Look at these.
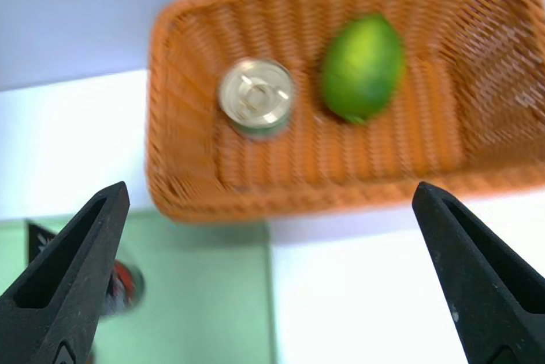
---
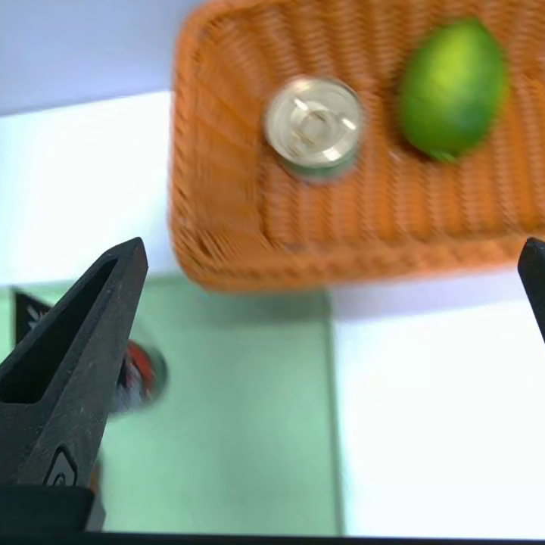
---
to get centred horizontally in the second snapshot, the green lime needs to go left.
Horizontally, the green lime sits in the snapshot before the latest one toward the right.
